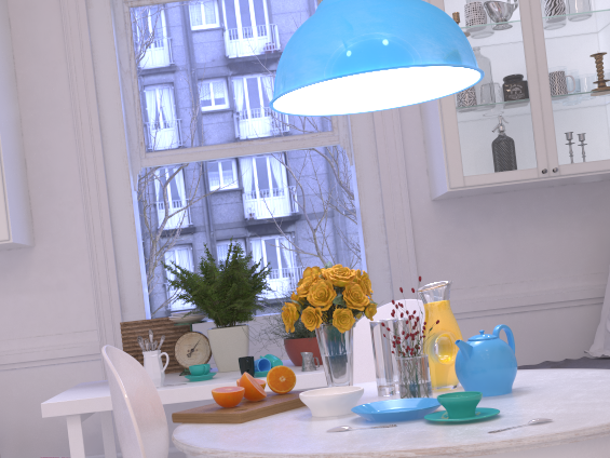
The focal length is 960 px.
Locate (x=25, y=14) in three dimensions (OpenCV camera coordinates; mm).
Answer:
(-1267, -970, 4328)

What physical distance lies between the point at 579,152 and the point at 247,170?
13.2ft

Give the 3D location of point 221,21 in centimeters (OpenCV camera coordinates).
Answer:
(-39, -97, 452)

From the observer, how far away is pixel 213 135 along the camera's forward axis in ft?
14.7

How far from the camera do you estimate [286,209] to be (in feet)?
25.2

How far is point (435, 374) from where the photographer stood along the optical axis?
92.5 inches

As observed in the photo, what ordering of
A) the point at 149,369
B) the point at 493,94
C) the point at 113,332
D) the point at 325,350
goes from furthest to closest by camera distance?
the point at 113,332 → the point at 493,94 → the point at 149,369 → the point at 325,350

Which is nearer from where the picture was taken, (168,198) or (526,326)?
(526,326)

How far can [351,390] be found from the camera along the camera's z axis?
2.20 metres

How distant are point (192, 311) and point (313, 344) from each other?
504mm

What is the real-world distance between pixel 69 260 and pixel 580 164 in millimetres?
2225

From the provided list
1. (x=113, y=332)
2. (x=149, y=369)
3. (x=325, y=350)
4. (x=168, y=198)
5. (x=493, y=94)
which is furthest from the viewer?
(x=168, y=198)

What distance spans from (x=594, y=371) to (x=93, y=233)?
2.51 m

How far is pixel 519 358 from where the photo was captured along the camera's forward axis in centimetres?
433

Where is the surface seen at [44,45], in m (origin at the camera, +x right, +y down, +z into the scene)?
(-1.18, -0.83, 4.33)

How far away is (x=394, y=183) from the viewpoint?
4.35 metres

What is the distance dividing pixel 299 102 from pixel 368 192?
1.64 meters

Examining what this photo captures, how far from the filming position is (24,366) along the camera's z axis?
4219mm

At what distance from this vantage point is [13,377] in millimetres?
4225

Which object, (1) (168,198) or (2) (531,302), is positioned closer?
(2) (531,302)

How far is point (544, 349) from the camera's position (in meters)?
4.34

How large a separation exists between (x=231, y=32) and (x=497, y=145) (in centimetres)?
136

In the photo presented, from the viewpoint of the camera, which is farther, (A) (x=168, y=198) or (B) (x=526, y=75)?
(A) (x=168, y=198)
